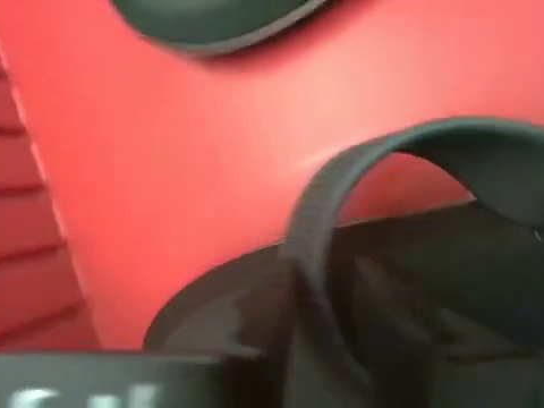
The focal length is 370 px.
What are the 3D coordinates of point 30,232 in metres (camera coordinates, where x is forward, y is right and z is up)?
(0.184, -0.117, -0.014)

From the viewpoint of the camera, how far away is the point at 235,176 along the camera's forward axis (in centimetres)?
15.7

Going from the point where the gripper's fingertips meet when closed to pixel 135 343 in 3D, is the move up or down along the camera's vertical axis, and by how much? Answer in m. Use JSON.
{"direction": "down", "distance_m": 0.050}

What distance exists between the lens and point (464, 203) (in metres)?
0.133

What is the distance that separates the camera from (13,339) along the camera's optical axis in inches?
6.41

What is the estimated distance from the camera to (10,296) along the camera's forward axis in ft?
0.550

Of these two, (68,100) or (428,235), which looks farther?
(68,100)

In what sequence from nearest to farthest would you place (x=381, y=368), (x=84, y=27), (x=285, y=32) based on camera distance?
(x=381, y=368)
(x=285, y=32)
(x=84, y=27)

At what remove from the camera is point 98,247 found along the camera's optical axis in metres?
0.186

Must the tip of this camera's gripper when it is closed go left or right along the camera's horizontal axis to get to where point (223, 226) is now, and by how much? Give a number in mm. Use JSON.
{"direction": "left", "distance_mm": 38}

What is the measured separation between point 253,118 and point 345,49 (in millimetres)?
45

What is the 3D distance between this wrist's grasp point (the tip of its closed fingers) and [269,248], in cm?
4.7

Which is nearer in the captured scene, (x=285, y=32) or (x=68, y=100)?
(x=285, y=32)

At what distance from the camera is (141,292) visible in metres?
0.178

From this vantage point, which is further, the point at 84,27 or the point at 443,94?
the point at 84,27

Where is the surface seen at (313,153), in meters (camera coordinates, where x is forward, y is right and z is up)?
(0.146, 0.017, 0.020)

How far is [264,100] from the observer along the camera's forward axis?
0.151m

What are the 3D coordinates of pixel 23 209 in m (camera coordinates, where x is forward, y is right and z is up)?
(0.186, -0.121, -0.003)

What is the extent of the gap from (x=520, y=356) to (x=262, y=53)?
0.456 ft

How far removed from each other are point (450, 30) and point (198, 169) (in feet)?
0.366

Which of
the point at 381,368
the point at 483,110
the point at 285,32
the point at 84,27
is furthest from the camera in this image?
the point at 84,27

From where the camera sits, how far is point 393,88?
0.134m

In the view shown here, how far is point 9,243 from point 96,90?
82 millimetres

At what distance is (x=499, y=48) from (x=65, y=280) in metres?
0.214

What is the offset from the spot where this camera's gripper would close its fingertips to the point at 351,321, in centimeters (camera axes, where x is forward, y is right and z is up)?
(-0.8, 0.5, -1.3)

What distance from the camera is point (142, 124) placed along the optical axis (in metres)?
0.171

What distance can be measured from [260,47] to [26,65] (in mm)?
130
